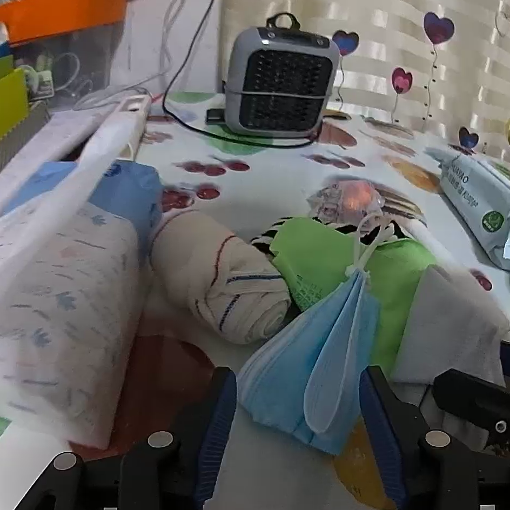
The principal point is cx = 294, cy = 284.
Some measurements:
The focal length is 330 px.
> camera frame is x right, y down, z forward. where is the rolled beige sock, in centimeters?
[-3.1, -0.2, 14.6]
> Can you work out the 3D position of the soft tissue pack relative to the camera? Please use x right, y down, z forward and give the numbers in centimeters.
[-8.8, 0.4, 8.9]
